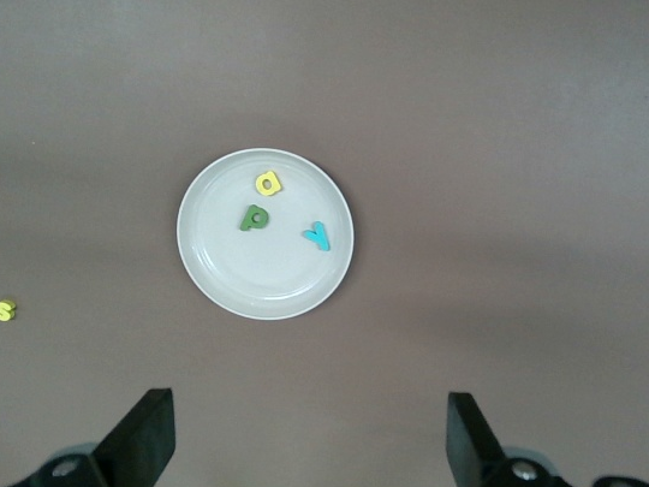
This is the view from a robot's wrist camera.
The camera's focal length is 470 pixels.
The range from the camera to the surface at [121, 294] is 58.1 centimetres.
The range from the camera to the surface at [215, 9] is 49.2 centimetres.
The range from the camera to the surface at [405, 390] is 59.0 centimetres.
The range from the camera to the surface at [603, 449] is 59.2 centimetres.
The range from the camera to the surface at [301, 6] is 48.6 centimetres.
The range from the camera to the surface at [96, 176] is 54.5 centimetres.
